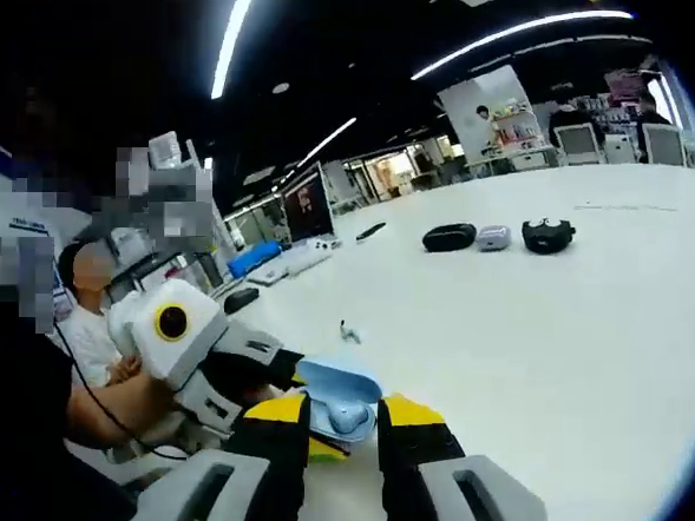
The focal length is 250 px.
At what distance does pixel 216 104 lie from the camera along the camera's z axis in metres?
2.304

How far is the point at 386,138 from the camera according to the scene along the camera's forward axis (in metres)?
5.212

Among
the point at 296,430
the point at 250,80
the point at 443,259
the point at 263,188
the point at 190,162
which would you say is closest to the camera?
the point at 296,430

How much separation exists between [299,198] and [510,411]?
856mm

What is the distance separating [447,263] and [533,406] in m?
0.242

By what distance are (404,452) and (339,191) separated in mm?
5594

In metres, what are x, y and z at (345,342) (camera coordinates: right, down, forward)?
(-0.002, 0.084, 0.245)

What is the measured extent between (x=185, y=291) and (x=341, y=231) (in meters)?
0.835

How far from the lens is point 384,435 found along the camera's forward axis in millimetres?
77

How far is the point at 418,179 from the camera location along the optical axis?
16.907 ft

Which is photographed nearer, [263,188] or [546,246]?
[546,246]

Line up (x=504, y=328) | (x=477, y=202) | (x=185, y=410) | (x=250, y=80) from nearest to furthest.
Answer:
(x=185, y=410), (x=504, y=328), (x=477, y=202), (x=250, y=80)

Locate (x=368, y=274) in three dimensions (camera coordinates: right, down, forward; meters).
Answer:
(0.035, 0.022, 0.408)

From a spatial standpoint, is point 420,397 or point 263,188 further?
point 263,188

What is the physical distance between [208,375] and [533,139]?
3.946 metres

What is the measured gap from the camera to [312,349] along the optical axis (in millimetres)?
256

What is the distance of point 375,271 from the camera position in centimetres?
40.3

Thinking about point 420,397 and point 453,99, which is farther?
point 453,99

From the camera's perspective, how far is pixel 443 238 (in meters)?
0.363

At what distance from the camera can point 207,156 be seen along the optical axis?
3423 mm

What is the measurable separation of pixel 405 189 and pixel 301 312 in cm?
533.2

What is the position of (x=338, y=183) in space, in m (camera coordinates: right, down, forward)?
(-0.209, -1.729, 5.383)

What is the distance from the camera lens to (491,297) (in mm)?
207
